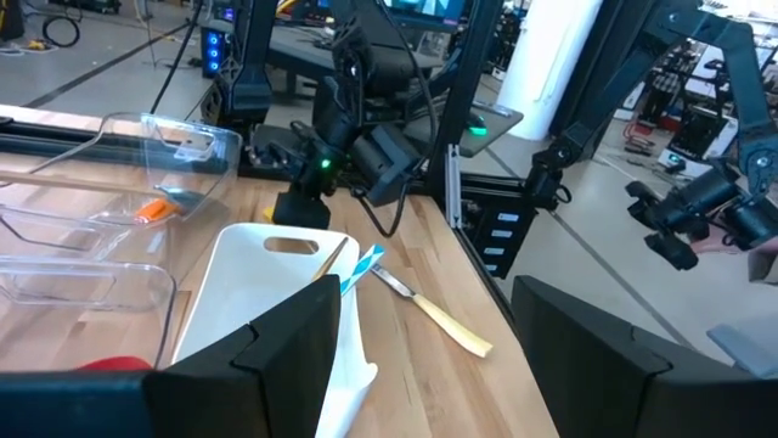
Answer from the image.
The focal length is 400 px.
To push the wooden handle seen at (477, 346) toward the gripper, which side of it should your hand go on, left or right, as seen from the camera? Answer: right
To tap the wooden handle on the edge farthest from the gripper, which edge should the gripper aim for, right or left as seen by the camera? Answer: right
